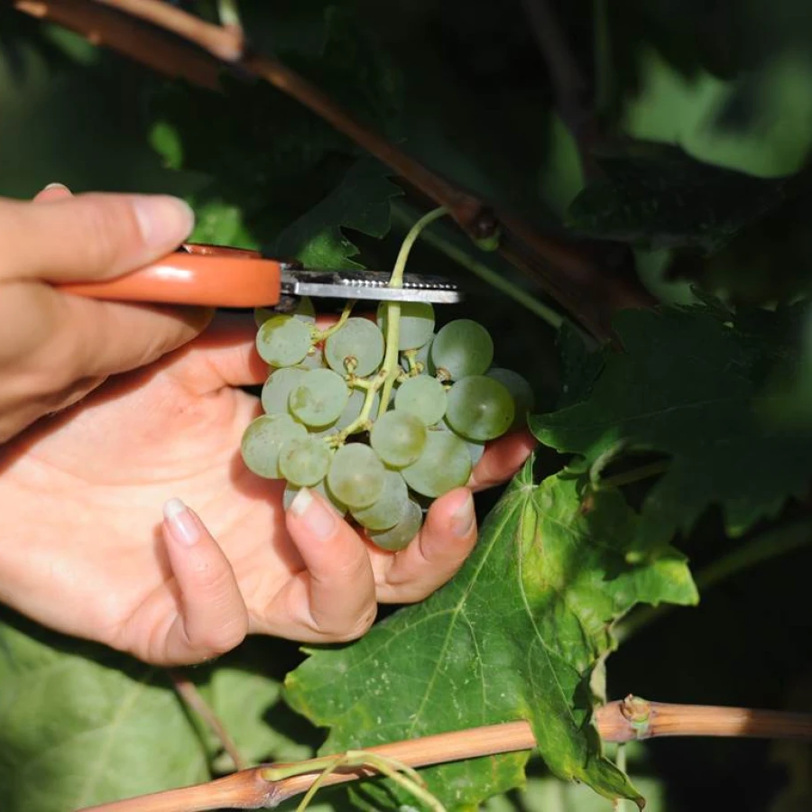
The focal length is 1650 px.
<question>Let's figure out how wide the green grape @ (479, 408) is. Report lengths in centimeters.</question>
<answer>1.8 centimeters</answer>
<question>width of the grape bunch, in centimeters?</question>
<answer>8.0 centimeters</answer>
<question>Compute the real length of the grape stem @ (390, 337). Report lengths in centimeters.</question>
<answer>7.1 centimeters</answer>
